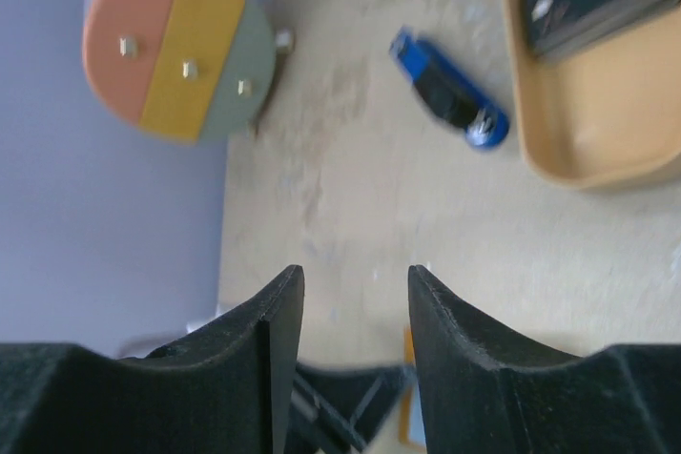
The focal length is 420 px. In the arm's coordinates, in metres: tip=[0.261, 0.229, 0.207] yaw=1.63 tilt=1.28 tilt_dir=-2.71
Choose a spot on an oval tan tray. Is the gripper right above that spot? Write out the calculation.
Oval tan tray: at (620, 110)
Spot straight below the gripper: (586, 294)
Error right in the picture ≈ 0.037 m
Error up in the picture ≈ 0.117 m
Picture right, in the arm's axes = (cos(yaw), sin(yaw)) = (cos(1.63), sin(1.63)) = (-0.059, 0.998)
Picture up, in the arm's axes = (-sin(yaw), cos(yaw)) = (-0.998, -0.059)
Move = error right × picture right + error up × picture up = 0.037 × (-0.059, 0.998) + 0.117 × (-0.998, -0.059) = (-0.119, 0.030) m
Target = tip + move = (0.261, 0.229) + (-0.119, 0.030) = (0.142, 0.259) m
Distance to move = √((-0.119)² + 0.030²) = 0.123 m
Lined up (within 0.02 m)? 0.123 ≥ 0.02, so no
